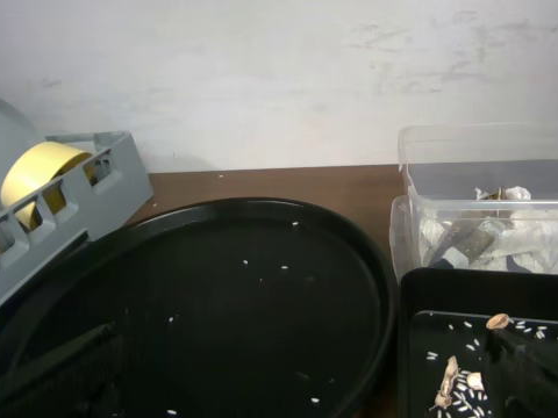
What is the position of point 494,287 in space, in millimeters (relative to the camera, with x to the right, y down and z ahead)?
(174, 63, 293)

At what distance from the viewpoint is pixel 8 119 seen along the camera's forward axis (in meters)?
0.563

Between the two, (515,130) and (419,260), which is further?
(515,130)

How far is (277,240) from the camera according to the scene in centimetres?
44.6

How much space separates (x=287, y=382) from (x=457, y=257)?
0.574 ft

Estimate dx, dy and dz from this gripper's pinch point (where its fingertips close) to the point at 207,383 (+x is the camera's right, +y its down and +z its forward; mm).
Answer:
(-59, 98, 195)

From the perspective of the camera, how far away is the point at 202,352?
31.6cm

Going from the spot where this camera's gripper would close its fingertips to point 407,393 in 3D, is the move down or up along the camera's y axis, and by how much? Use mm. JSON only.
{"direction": "down", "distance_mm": 85}

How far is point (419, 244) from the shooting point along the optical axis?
31.0 cm

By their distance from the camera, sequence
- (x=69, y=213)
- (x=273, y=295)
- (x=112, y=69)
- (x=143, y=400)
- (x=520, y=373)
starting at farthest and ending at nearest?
(x=112, y=69), (x=69, y=213), (x=273, y=295), (x=143, y=400), (x=520, y=373)

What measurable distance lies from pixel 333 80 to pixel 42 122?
52.8 cm

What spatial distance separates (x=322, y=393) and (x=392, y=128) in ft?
1.389

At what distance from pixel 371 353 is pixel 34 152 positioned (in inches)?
16.93

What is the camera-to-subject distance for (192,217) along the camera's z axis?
0.505 meters

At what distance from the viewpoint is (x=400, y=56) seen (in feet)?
1.705

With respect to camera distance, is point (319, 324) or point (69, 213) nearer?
point (319, 324)

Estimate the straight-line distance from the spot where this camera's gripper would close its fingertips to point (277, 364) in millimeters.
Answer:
218

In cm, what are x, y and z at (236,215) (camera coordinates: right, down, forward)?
(-5.5, 0.8, 50.3)

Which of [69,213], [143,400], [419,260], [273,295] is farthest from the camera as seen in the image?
[69,213]

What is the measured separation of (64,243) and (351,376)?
0.349 metres

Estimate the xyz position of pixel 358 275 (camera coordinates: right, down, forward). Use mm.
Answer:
(80, 66, 372)

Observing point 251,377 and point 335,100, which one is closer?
point 251,377

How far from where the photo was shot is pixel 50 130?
2.314 feet

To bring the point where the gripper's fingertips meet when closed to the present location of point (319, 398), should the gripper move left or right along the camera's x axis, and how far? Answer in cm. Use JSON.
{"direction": "right", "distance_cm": 2.3}

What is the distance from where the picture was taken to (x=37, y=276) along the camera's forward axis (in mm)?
398

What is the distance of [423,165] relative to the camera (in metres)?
0.567

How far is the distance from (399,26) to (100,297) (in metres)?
0.499
